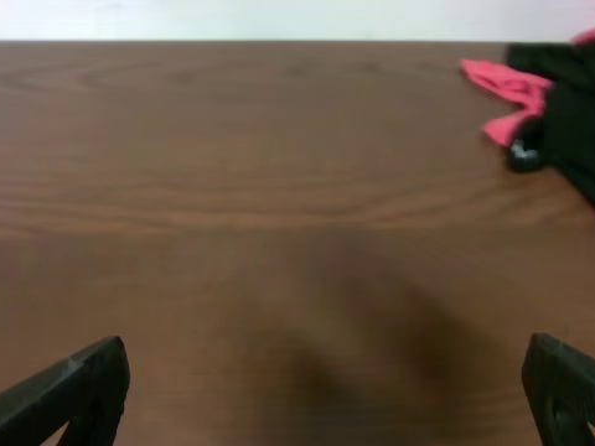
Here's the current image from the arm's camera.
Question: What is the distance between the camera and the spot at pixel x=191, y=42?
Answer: The spot at pixel x=191, y=42 appears at a camera distance of 52.7 cm.

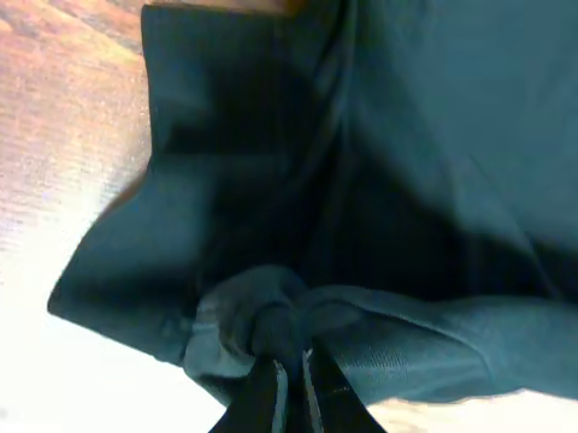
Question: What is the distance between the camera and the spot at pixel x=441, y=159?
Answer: The spot at pixel x=441, y=159 appears at a camera distance of 23.1 cm.

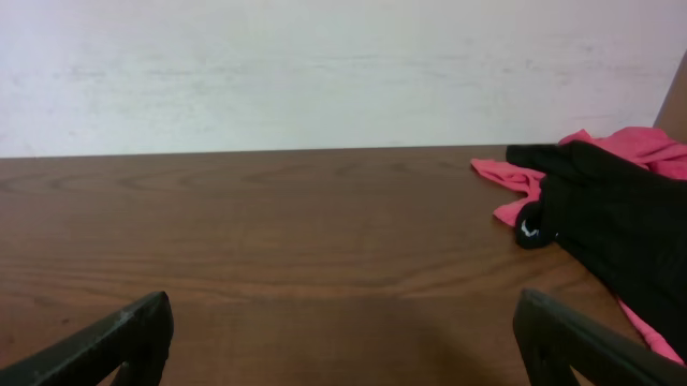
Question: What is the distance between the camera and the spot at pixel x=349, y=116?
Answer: The spot at pixel x=349, y=116 appears at a camera distance of 57.6 cm.

